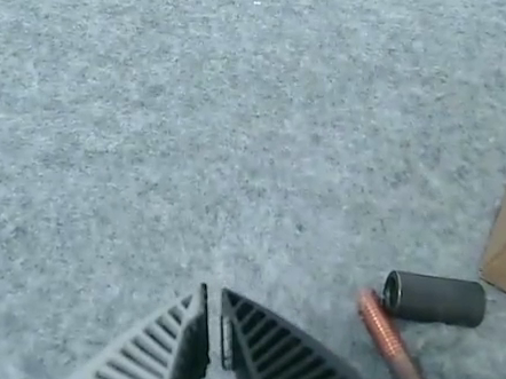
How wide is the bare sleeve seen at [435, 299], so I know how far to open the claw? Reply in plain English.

Looks like 0.017 m.

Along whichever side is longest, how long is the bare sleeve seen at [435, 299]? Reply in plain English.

Best guess, 0.038 m.

